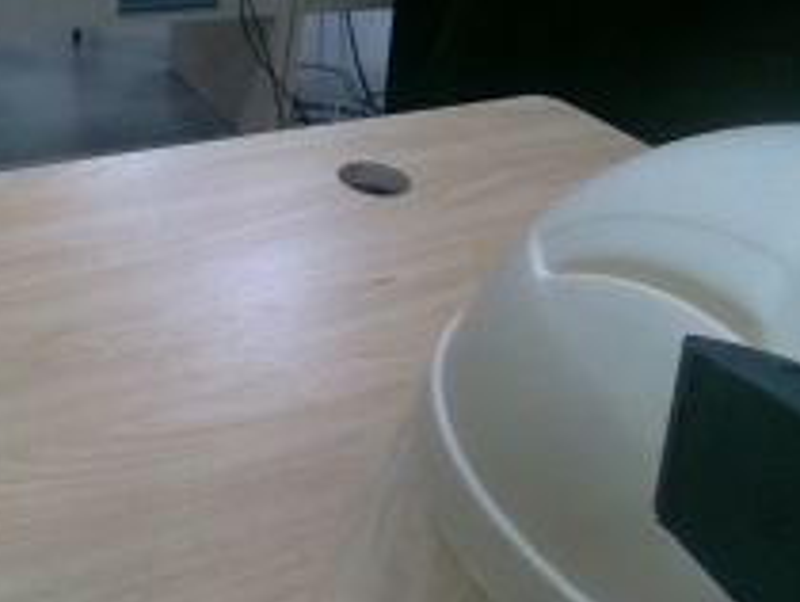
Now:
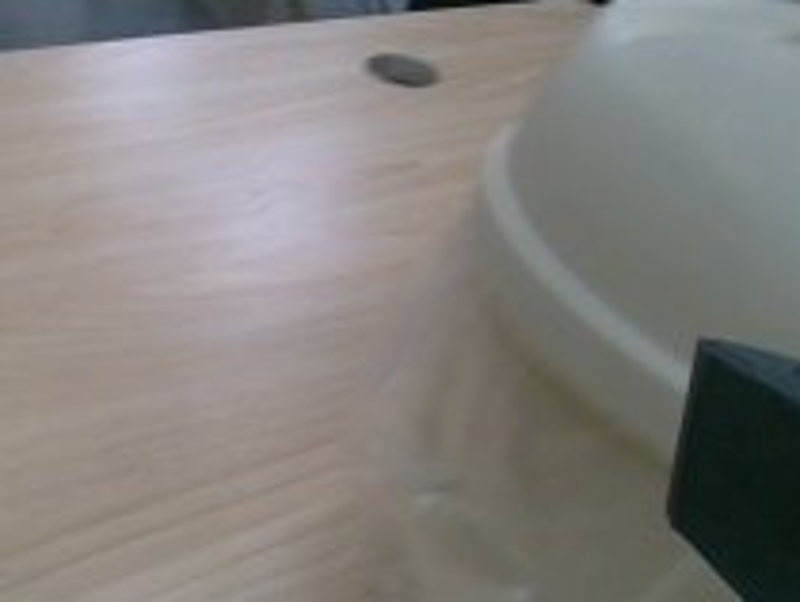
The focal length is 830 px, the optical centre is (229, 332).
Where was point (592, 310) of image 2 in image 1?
[527, 545]
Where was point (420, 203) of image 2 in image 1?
[393, 322]
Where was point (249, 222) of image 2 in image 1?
[223, 351]
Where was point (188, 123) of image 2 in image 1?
[163, 245]
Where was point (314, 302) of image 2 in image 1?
[287, 435]
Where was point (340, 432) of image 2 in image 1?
[313, 578]
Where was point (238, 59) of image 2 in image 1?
[212, 173]
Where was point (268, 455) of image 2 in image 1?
out of view
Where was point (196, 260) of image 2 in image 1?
[169, 395]
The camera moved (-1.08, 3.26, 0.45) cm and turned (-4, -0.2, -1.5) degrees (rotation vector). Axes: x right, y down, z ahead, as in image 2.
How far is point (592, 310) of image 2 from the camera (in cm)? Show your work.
In image 1: (527, 545)
Lens distortion: small
With the camera's turn undone = (527, 545) rotated by (4, 0.2, 1.5) degrees = (521, 492)
Parallax in y = 492 - 310 = 182 px
Pixels from centre = 492 - 332 = 160 px
Depth = (focal length × move down - pixels from centre × move ahead) / parallax = (830 × 3.26 - 160 × 0.45) / 182 = (2705.8 - 72) / 182 = 2633.8 / 182 = 14.5 cm
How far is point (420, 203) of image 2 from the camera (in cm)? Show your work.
In image 1: (393, 322)
Lens distortion: small
With the camera's turn undone = (393, 322) rotated by (4, 0.2, 1.5) degrees = (397, 268)
Parallax in y = 268 - 203 = 65 px
Pixels from centre = 268 - 332 = -64 px
Depth = (focal length × move down - pixels from centre × move ahead) / parallax = (830 × 3.26 - (-64) × 0.45) / 65 = (2705.8 - (-28.8)) / 65 = 2734.6 / 65 = 42.1 cm
